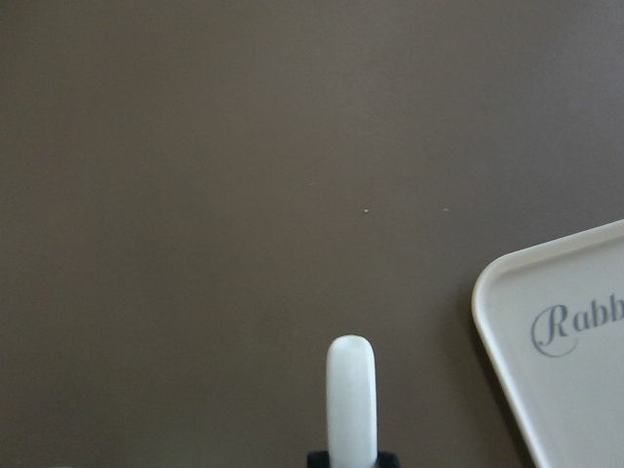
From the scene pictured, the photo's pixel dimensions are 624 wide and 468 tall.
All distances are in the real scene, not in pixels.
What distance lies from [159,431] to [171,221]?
0.136m

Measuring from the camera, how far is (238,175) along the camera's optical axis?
1.066ft

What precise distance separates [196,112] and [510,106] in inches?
9.08

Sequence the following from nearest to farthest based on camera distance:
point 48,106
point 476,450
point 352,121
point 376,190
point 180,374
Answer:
1. point 476,450
2. point 180,374
3. point 376,190
4. point 352,121
5. point 48,106

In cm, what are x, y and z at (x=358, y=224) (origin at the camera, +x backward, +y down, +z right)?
(-30.1, -0.5, 3.0)

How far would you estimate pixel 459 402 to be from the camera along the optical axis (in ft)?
0.847

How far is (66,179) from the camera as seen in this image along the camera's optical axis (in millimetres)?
341

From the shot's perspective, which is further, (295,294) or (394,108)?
(394,108)

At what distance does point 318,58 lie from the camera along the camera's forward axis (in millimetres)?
350

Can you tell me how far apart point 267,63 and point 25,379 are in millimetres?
282

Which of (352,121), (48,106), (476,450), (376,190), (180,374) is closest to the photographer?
(476,450)

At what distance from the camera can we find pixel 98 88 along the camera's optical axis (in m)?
0.367

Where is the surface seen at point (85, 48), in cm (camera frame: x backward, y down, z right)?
(-38.3, -15.7, -19.4)

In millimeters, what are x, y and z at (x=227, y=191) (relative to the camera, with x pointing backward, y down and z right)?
(-321, -29, -61)

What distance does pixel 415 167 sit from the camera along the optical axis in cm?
31.0

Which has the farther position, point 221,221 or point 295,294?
point 221,221

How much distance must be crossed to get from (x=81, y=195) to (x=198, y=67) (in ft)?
0.442

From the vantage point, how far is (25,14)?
406 mm

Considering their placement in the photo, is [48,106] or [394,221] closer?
[394,221]

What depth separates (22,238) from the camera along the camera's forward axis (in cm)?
32.9

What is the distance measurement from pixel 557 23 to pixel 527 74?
0.170 ft

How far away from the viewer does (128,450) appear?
27.1 centimetres

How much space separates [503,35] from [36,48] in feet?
1.270
